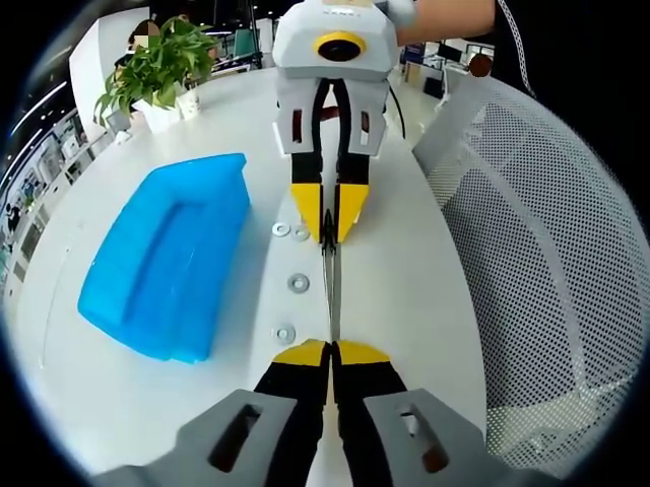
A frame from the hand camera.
- Let me know the depth of the point at (306, 211). Report lengths in millimeters.
- 150 millimeters
- depth of the point at (462, 196)
Report lengths in millimeters.
- 220 millimeters
- Am I right that the point at (329, 421) is closer to the camera than the point at (324, 326), or not?
- Yes
- How much distance separates the camera from the point at (338, 166)? Report lengths in millimeters.
- 148 millimeters
- The point at (453, 368): less than 56 millimeters from camera?
- No
- Tell me the distance from the camera to the point at (414, 219). Report lengths in millimeters.
- 187 millimeters
